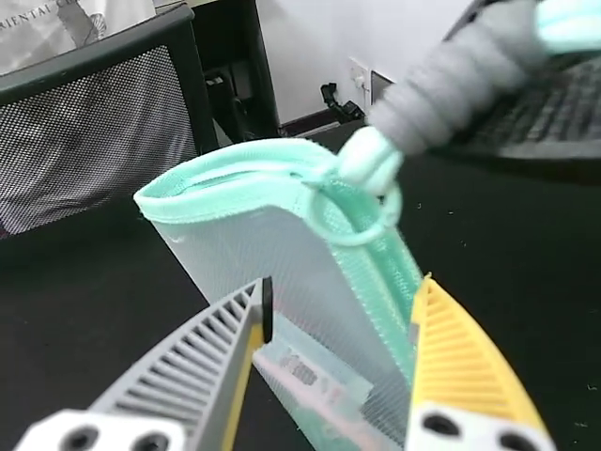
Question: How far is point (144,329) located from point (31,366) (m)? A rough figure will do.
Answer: 0.13

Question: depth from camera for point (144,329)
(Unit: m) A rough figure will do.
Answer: 0.43

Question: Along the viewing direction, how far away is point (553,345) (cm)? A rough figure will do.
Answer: 30

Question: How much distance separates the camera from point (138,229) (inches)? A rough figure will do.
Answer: 23

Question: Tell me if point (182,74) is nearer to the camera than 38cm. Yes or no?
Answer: no

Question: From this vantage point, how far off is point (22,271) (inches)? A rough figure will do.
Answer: 23

